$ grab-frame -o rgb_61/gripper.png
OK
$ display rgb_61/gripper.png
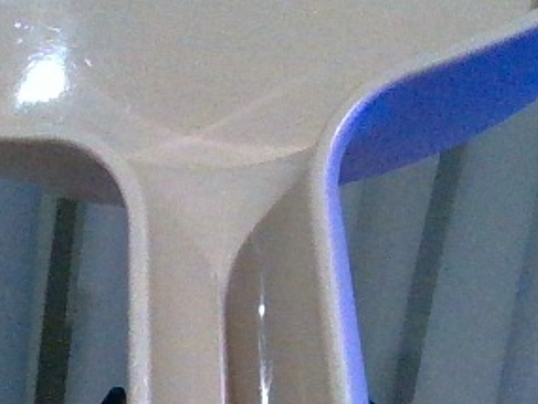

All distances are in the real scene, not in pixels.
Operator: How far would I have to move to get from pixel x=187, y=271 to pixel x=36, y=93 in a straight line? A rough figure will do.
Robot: 11 cm
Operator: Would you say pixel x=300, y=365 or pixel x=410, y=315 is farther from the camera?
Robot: Pixel x=410, y=315
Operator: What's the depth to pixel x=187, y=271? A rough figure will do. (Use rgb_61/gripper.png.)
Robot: 10 cm
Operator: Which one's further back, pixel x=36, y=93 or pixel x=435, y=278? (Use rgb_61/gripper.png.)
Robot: Pixel x=435, y=278
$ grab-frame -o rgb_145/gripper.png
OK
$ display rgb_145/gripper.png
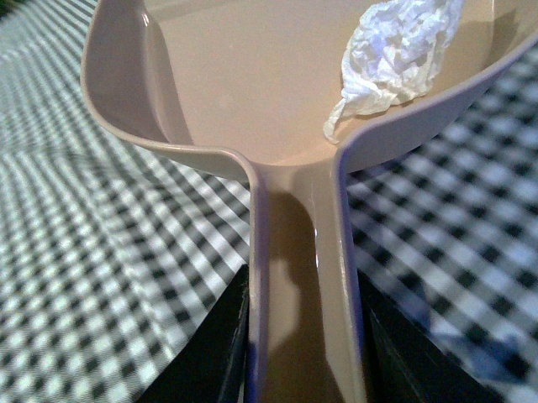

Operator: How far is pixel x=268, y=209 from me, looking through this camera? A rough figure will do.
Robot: 10 cm
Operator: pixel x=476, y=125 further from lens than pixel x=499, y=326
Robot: Yes
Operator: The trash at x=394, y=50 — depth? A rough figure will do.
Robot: 16 cm
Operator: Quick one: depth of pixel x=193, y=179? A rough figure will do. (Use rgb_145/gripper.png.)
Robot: 29 cm
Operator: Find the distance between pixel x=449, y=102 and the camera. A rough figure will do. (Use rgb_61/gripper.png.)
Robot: 11 cm
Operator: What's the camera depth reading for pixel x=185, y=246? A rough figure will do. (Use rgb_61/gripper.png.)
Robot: 10 cm
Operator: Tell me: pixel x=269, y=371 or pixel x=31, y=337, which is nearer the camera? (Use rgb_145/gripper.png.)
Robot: Pixel x=269, y=371
